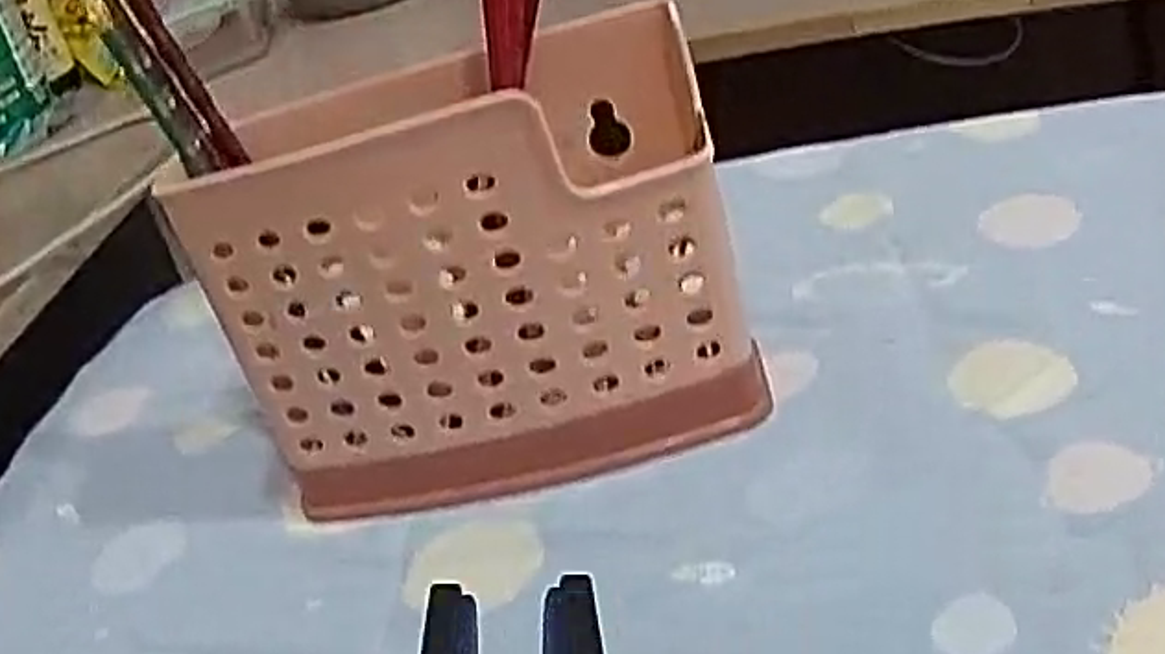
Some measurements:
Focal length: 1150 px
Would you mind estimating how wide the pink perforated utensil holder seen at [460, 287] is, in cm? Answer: approximately 18.0 centimeters
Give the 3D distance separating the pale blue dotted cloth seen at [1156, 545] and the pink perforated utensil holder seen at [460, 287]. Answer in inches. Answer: approximately 9.4 inches
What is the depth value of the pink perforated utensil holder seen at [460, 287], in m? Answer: approximately 0.385 meters
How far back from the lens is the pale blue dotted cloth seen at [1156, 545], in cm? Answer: approximately 29.9 centimeters
